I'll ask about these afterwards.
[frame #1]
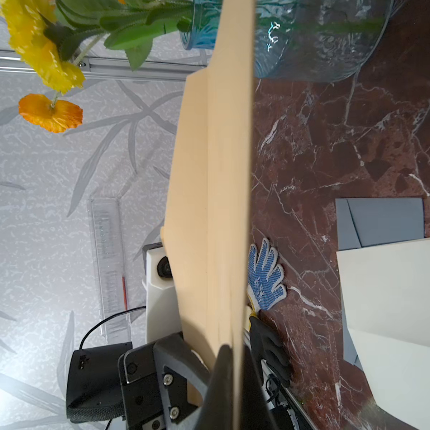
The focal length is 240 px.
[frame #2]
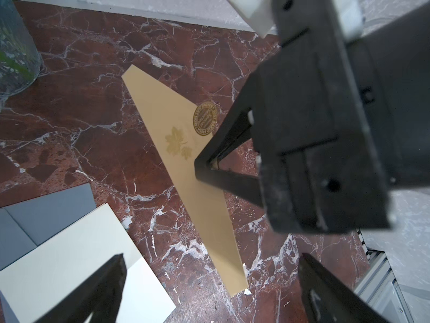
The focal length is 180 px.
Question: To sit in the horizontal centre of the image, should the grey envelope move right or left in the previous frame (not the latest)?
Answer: left

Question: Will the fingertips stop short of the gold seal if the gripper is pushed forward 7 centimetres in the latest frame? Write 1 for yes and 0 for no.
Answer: 1

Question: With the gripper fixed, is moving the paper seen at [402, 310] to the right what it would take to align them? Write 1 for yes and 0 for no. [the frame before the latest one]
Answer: 0

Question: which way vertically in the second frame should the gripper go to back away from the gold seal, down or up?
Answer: down

